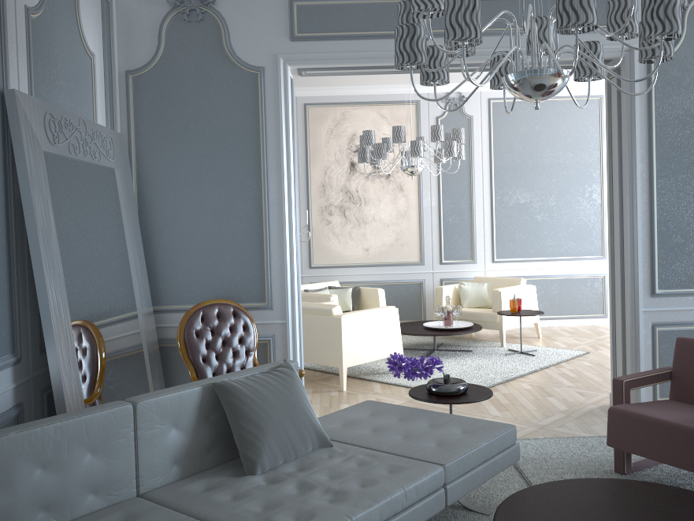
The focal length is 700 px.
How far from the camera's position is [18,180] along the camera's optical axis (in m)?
2.64

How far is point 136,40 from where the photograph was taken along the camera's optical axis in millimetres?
4095

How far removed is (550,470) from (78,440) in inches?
88.8

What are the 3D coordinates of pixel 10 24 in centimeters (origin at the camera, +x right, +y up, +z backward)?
(-132, 93, -272)

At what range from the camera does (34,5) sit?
2941 millimetres

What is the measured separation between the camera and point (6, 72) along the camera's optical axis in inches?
105

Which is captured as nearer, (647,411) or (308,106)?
(647,411)

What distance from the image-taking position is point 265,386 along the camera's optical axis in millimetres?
2628

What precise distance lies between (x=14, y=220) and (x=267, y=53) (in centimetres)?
196

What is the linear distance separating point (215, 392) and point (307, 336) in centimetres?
289

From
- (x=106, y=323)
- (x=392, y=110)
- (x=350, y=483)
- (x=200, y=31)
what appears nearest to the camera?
(x=350, y=483)

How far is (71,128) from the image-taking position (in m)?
3.17

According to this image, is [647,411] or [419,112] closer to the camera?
[647,411]

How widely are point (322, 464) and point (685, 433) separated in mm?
1533

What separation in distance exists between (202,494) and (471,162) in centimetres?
609

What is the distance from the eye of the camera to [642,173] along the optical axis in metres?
4.19

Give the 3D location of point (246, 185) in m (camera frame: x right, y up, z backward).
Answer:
(-0.60, 0.45, -4.15)

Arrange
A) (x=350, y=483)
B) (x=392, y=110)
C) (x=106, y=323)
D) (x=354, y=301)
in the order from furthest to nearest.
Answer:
(x=392, y=110) > (x=354, y=301) > (x=106, y=323) > (x=350, y=483)

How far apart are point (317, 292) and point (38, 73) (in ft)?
14.4

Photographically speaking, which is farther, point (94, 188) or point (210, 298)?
point (210, 298)

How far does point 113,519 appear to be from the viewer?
2.14 metres

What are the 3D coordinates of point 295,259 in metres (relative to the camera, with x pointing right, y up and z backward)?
(-0.31, 0.01, -4.21)

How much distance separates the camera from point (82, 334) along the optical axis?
301cm
